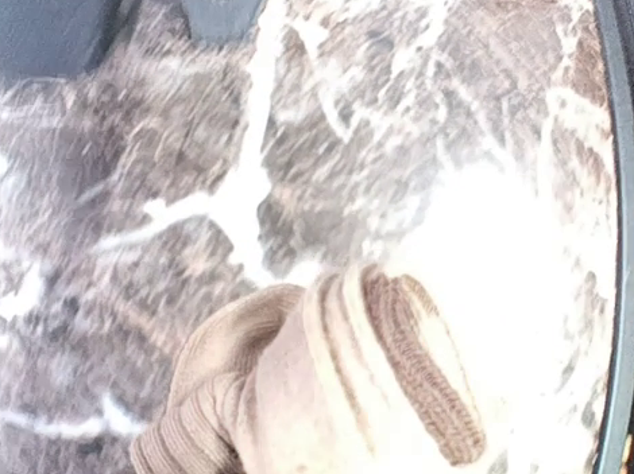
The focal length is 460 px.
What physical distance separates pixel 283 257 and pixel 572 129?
0.319 feet

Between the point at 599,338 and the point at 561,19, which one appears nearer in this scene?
the point at 599,338

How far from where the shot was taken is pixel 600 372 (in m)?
0.11

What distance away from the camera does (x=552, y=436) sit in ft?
0.36

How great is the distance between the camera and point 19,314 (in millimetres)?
113

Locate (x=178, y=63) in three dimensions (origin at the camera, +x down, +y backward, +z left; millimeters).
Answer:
(-53, -130, 42)

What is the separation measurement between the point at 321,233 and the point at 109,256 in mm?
58

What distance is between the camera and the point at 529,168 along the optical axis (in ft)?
0.41

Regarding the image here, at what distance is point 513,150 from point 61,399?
146 mm

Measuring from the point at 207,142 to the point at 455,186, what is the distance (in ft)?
0.23

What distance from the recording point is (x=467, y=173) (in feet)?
0.41

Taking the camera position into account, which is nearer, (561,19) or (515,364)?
(515,364)

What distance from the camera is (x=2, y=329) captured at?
0.367 ft

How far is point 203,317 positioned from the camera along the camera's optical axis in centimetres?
11.4

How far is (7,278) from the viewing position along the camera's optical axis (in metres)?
0.12

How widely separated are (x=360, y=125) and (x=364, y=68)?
0.02m

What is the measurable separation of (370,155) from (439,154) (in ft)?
0.06

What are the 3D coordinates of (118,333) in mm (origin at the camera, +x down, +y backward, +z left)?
(26, -113, 52)

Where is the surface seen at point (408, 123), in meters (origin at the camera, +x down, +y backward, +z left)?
(-0.032, -0.127, -0.026)

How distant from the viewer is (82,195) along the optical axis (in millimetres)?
121
